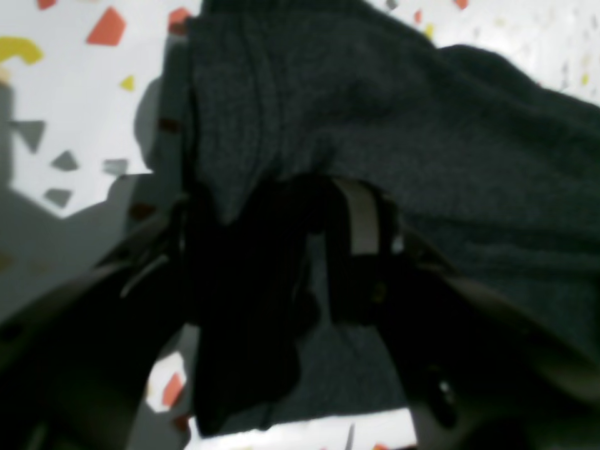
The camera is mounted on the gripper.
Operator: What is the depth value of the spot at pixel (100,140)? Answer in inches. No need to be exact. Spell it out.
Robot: Four inches
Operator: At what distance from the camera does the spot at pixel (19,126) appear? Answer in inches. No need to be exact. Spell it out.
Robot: Four inches
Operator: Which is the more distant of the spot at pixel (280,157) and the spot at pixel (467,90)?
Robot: The spot at pixel (467,90)
